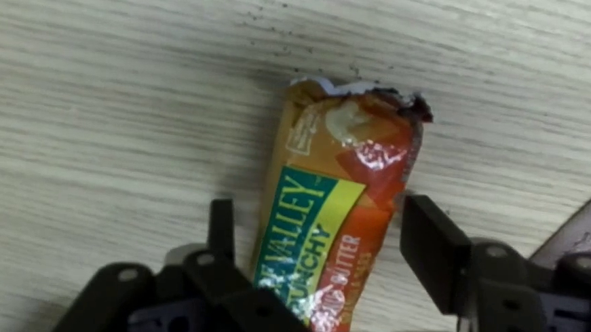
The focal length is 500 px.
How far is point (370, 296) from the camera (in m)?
0.185
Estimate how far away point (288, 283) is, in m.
0.155
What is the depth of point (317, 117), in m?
0.145
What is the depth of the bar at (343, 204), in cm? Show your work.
Real size ≈ 3.9 cm
Edges: (267, 175), (389, 222)
Size in the image = √((389 - 267)² + (222 - 175)²) = 131 px
Depth = focal length · real size / size in the image = 500 · 3.9 / 131 = 14.9 cm
